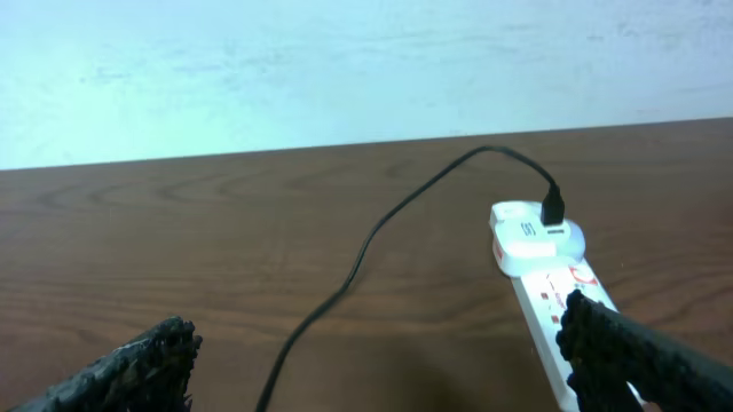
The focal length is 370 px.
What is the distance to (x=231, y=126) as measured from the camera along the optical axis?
58.9 centimetres

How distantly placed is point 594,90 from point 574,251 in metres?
0.347

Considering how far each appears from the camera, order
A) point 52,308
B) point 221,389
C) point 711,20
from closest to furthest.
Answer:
point 221,389 → point 52,308 → point 711,20

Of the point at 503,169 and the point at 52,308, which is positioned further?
the point at 503,169

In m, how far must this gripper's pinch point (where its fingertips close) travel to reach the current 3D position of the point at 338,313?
0.251

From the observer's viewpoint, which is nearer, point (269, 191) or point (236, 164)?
point (269, 191)

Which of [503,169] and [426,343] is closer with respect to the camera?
[426,343]

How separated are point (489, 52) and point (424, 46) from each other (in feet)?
0.295

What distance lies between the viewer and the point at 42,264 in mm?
434

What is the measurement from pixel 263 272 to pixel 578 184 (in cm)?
38.4

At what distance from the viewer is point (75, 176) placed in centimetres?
60.6

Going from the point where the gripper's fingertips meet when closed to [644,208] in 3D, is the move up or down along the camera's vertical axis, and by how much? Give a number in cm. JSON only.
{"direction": "up", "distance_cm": 3.0}

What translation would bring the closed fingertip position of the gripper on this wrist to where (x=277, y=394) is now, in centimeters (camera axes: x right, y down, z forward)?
(-6.5, 11.0, 18.7)

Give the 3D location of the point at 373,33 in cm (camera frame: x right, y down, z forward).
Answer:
(1.5, -23.0, 50.0)

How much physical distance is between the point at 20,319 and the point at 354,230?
0.350 metres

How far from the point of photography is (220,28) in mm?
503

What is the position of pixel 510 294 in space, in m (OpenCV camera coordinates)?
(0.132, 0.081, 0.332)

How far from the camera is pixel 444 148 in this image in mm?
557

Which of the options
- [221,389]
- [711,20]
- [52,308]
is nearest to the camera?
[221,389]

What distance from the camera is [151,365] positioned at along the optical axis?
7.8 centimetres

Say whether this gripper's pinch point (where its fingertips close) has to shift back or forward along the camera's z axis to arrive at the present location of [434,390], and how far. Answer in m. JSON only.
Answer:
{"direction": "forward", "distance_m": 0.176}

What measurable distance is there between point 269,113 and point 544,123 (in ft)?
1.379

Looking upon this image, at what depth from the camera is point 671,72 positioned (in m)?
0.507

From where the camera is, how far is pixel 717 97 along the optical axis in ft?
1.724

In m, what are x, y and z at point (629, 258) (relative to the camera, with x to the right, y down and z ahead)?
(0.255, 0.052, 0.353)

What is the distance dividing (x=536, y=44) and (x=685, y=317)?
36.8cm

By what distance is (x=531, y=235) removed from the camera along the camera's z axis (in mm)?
307
